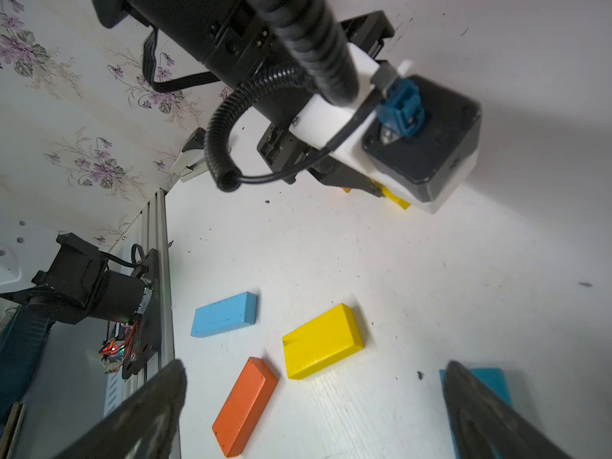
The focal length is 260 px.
From the camera, the surface at [28, 418] is more distant than the surface at [465, 46] by 26 cm.
From the camera, the surface at [10, 323] is more distant than the surface at [38, 57] by 18 cm.
From the camera, the surface at [171, 202] is more distant than the surface at [80, 300] by 21 cm.
Measured in 3D, the distance from the surface at [465, 46] to the surface at [524, 348] is 25 cm.
Relative to the camera, the surface at [524, 348] sits at a depth of 13 cm.
The surface at [38, 57] and the surface at [80, 300] are 42 cm apart.
The real-world distance between the surface at [171, 202] and the surface at [28, 418] is approximately 47 cm.
